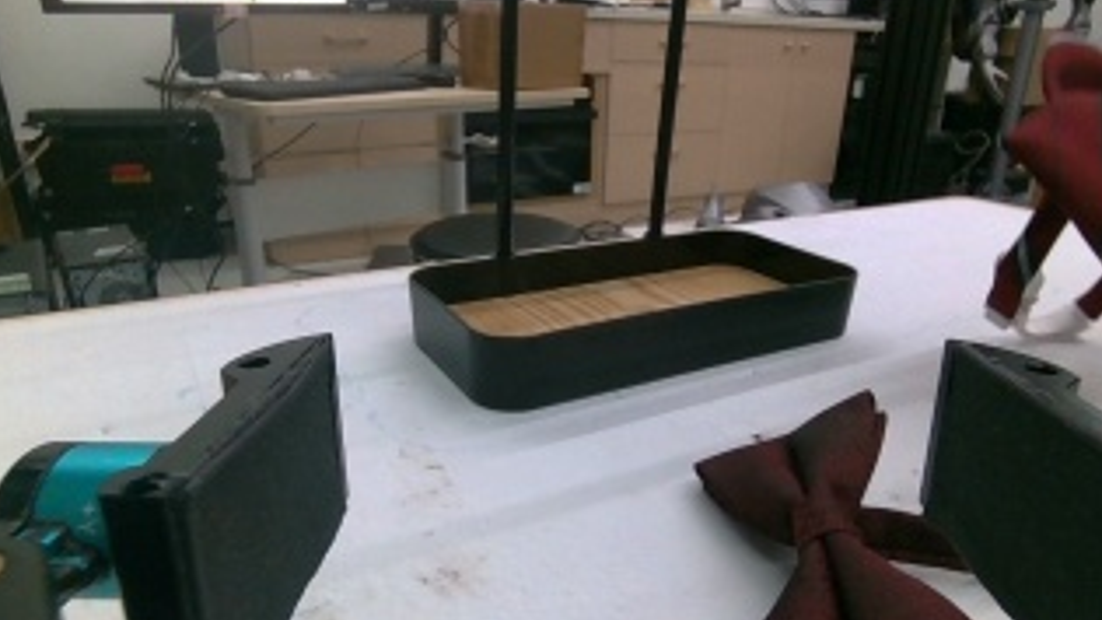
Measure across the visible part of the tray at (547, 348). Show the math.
Physical size ≈ 20.2 cm
Edges: (419, 344), (853, 290)
Size in the image = √((853 - 419)² + (344 - 290)²) = 437 px
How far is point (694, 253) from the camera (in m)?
0.42
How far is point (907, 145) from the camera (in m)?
1.69
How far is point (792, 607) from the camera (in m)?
0.17
